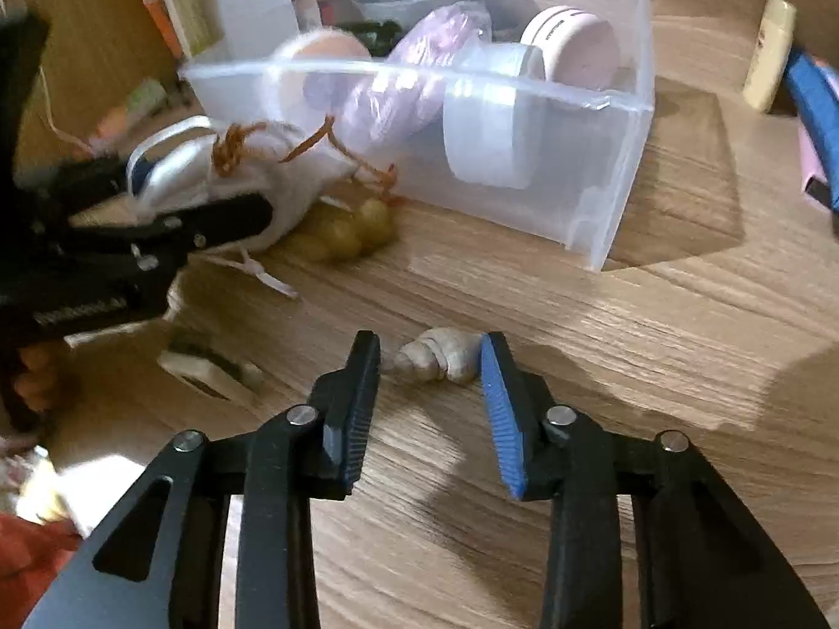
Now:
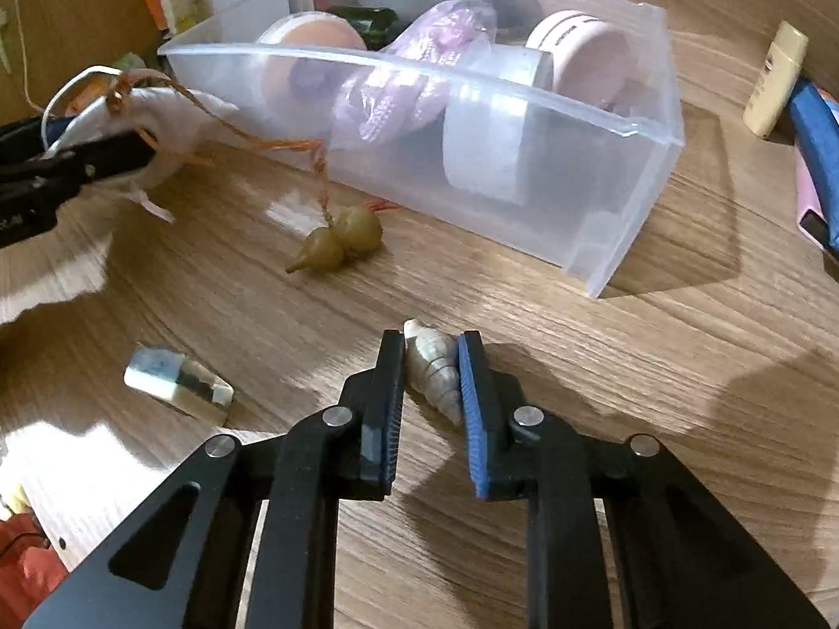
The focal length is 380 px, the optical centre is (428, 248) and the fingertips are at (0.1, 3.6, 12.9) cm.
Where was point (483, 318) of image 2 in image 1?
[489, 293]
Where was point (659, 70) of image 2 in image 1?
[640, 51]
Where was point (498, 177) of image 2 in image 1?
[497, 165]
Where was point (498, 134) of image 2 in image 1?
[492, 124]
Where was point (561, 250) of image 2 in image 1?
[561, 228]
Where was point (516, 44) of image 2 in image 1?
[509, 42]
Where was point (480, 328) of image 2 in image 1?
[487, 303]
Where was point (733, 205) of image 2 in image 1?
[735, 177]
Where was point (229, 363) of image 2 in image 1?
[256, 348]
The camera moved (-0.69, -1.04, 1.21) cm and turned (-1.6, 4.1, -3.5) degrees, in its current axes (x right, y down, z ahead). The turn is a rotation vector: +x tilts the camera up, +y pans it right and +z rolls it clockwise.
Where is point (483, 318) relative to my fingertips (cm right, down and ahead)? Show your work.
In image 1: (489, 293)
Lens distortion: small
Without the rotation = (489, 293) rotated by (1.6, -4.1, 3.5) degrees = (459, 285)
Parallax in y = 285 - 318 = -33 px
Pixels from centre = 285 - 248 = 37 px
Depth = (focal length * move down - pixels from centre * move ahead) / parallax = (380 * (-1.04) - 37 * 1.21) / (-33) = (-395.2 - 44.77) / (-33) = -439.97 / (-33) = 13.3 cm
Right of the camera = (x - centre x) * depth / focal length = (483 - 428) * 13.3 / 380 = 1.9 cm
Down from the camera = (y - centre y) * depth / focal length = (318 - 248) * 13.3 / 380 = 2.5 cm
From the fingertips = (right, down, depth) - fingertips = (1.9, 2.5, 13.3) - (0.1, 3.6, 12.9) = (1.8, -1.1, 0.4) cm
Between the fingers? maybe
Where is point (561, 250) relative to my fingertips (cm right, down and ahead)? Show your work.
In image 1: (561, 228)
Lens distortion: small
Without the rotation = (561, 228) rotated by (1.6, -4.1, 3.5) degrees = (533, 225)
Parallax in x = 533 - 561 = -28 px
Pixels from centre = 533 - 428 = 105 px
Depth = (focal length * move right - pixels from centre * move ahead) / parallax = (380 * (-0.69) - 105 * 1.21) / (-28) = (-262.2 - 127.05) / (-28) = -389.25 / (-28) = 13.9 cm
Right of the camera ~ 5.1 cm
Down from the camera ~ 0.1 cm
From the fingertips = (right, down, depth) - fingertips = (5.1, 0.1, 13.9) - (0.1, 3.6, 12.9) = (5.0, -3.5, 1.0) cm
Between the fingers? no
